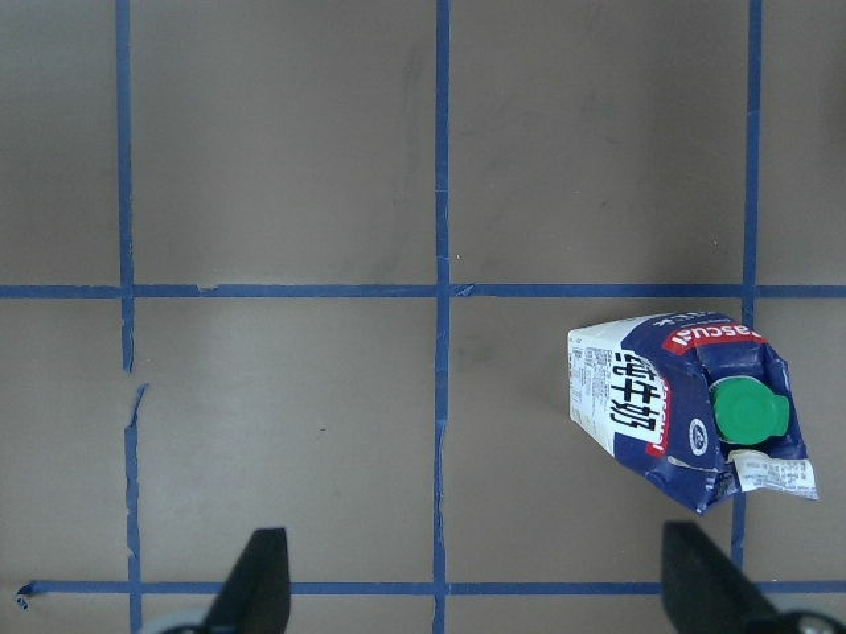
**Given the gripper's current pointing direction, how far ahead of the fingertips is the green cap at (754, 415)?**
0.130 meters

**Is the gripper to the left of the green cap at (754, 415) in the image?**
yes

